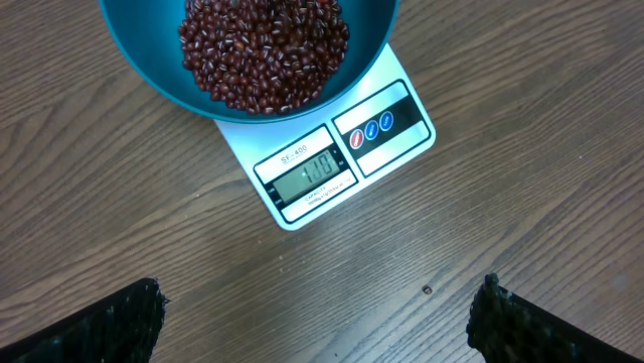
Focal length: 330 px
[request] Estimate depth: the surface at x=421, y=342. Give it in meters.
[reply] 0.287m
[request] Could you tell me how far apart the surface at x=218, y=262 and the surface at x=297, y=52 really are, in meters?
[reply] 0.179m
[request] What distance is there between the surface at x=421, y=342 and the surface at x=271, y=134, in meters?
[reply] 0.221m
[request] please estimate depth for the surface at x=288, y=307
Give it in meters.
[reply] 0.280m
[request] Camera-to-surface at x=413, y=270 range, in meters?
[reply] 0.287m
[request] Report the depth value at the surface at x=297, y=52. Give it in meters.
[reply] 0.224m
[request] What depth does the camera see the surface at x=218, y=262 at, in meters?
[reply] 0.276m
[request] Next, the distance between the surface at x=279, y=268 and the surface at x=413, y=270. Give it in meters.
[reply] 0.117m
